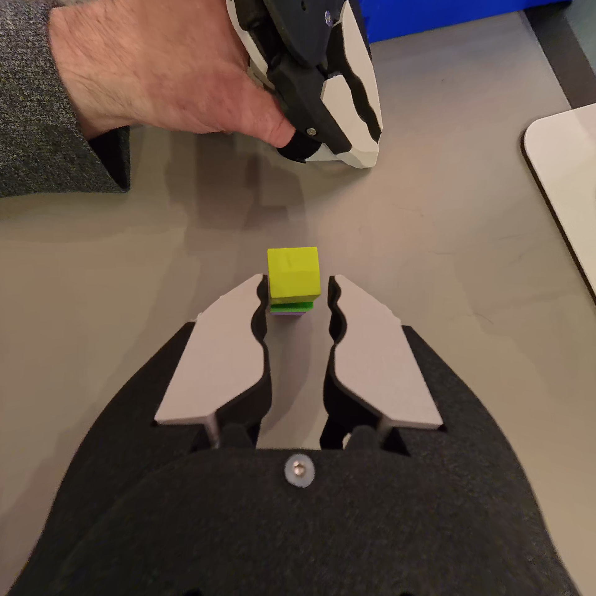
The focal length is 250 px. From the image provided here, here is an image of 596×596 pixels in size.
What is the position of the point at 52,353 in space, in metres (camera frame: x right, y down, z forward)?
(-0.170, 0.039, 0.174)

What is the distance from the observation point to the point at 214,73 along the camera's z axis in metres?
0.135

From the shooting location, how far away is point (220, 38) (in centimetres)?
13.0

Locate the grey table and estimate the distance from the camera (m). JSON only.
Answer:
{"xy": [419, 258], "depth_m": 0.215}

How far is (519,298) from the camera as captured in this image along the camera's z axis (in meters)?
0.219

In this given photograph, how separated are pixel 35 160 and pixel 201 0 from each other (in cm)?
13.5

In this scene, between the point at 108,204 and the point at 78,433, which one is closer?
the point at 78,433

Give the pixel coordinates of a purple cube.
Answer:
[287,313]

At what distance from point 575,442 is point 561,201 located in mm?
212

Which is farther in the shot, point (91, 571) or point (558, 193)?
point (558, 193)

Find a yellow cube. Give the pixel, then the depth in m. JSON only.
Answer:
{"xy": [292, 272], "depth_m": 0.125}

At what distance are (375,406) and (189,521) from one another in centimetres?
4.6

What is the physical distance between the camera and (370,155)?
19.8 centimetres

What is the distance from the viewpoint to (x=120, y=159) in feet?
0.633

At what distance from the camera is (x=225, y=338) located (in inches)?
3.34

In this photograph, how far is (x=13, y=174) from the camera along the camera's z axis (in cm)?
16.0

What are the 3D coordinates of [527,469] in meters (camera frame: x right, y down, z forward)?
(0.183, 0.136, 0.199)

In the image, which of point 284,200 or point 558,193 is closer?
point 284,200

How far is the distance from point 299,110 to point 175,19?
72 mm

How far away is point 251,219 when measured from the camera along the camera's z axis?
8.01 inches
